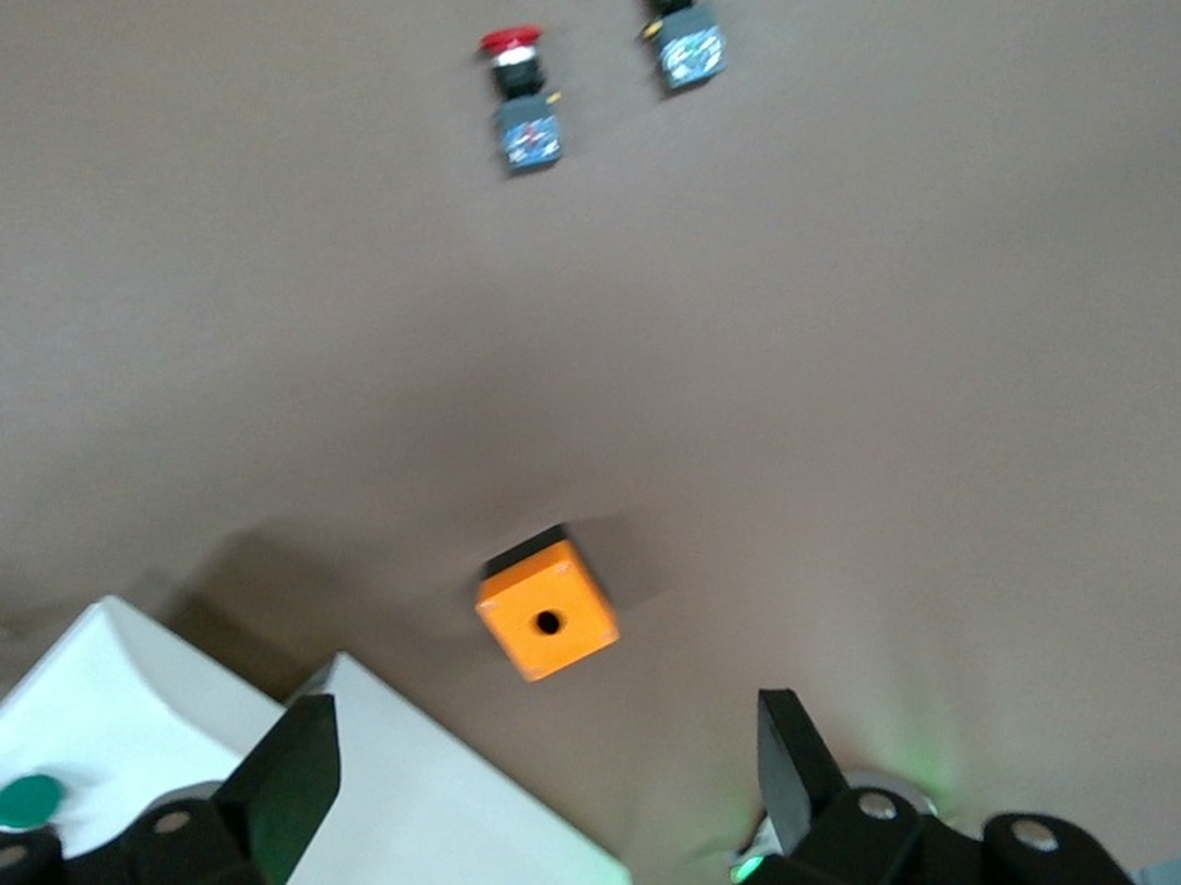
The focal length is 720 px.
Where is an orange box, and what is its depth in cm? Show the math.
Position in the image: (543, 607)
Edges: (511, 549), (573, 662)
Size in pixels = √((573 − 511)² + (662 − 549)²) = 129 px
True size ≈ 9.9 cm
Depth = focal length × true size / size in pixels = 720 × 9.9 / 129 = 55.3 cm
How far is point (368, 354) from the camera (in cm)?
50.4
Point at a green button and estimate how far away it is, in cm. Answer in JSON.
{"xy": [43, 801], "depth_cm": 48.2}
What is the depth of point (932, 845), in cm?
10.0
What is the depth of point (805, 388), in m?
0.537
